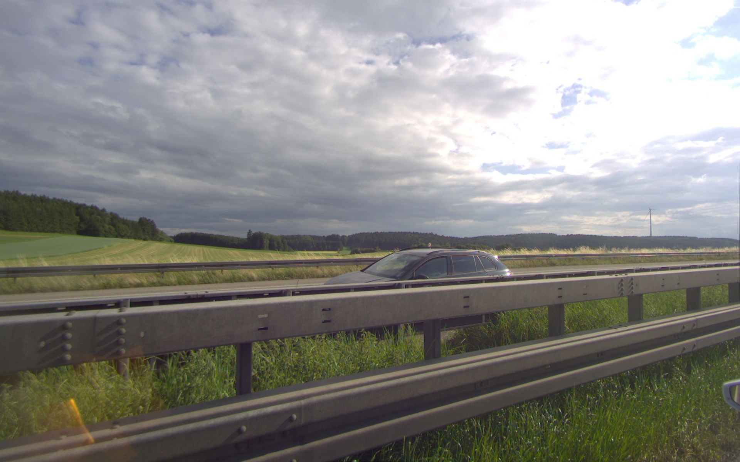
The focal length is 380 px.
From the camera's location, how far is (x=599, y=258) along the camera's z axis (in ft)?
89.9

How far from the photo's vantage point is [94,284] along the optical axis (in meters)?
12.4

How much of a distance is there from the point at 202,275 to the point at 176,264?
3.29ft

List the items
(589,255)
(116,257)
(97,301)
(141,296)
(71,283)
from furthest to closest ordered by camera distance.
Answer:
(589,255) > (116,257) > (71,283) > (141,296) > (97,301)

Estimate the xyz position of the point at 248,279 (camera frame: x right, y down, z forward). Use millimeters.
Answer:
(-4705, 1658, 14400)

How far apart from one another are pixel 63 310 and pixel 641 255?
36475mm

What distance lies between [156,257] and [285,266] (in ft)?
15.5

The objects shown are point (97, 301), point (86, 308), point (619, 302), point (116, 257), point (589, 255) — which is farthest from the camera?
point (589, 255)

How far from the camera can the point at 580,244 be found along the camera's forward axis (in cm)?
2768

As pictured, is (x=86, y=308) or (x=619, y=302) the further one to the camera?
(x=86, y=308)

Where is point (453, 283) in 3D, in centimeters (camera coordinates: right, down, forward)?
(112, 66, 526)

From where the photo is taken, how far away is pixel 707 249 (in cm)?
3696

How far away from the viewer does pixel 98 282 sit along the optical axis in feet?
40.9

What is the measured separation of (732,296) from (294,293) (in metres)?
9.15

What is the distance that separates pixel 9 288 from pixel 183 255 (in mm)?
4965

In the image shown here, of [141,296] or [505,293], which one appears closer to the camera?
[505,293]

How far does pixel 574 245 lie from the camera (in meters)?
28.0

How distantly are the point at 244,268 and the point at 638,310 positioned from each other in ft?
44.0

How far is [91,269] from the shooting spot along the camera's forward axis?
1264 cm

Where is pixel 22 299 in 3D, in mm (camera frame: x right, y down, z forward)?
(-8647, 1561, 9357)

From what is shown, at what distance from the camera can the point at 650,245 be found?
32237 millimetres

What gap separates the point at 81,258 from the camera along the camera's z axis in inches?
519
